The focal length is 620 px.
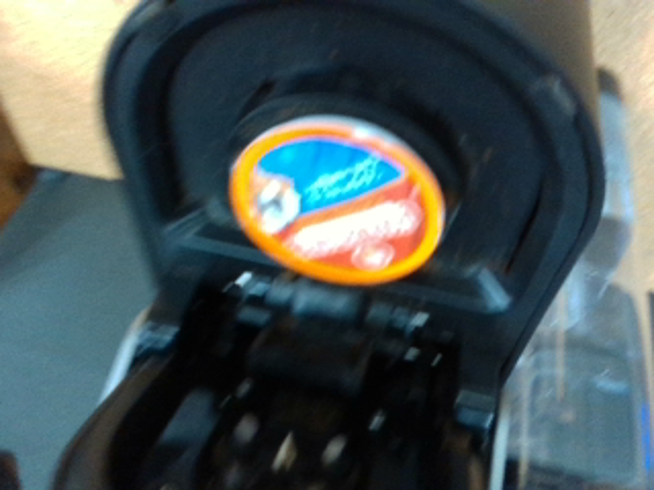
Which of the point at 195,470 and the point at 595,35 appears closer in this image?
the point at 195,470

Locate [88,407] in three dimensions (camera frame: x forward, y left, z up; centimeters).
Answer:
(45.7, 18.1, -11.9)

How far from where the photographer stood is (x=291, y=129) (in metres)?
0.132

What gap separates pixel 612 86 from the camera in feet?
1.298

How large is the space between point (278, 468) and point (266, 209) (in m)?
0.064

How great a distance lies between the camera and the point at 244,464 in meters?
0.155

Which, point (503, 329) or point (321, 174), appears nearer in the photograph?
point (321, 174)

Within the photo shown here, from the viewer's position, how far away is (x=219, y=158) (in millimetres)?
165

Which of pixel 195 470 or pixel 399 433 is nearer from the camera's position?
pixel 195 470

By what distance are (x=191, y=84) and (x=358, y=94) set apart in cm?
4.2

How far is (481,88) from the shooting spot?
0.423 ft

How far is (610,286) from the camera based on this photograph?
1.027 ft

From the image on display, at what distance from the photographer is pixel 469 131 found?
139 millimetres

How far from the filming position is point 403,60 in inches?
5.06

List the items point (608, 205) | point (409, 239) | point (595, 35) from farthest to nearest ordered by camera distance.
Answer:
point (595, 35)
point (608, 205)
point (409, 239)

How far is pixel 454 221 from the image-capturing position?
6.43 inches

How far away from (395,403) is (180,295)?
74mm

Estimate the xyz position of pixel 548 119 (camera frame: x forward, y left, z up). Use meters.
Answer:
(0.122, -0.041, 0.024)

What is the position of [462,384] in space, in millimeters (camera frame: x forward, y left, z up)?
(182, -36, -41)

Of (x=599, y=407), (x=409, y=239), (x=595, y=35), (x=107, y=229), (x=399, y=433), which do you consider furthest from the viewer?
(x=107, y=229)

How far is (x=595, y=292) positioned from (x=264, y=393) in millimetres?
205

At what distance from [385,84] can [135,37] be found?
0.171 feet
